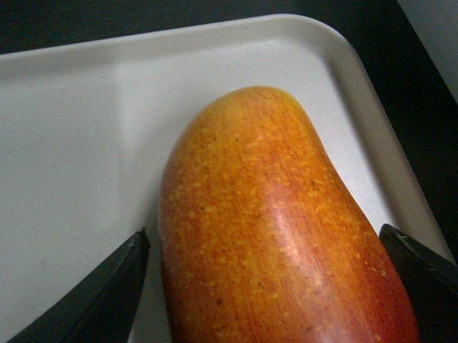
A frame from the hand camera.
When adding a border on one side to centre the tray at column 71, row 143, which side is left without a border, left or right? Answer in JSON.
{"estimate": "right"}
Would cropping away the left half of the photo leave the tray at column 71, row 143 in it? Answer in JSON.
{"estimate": "no"}
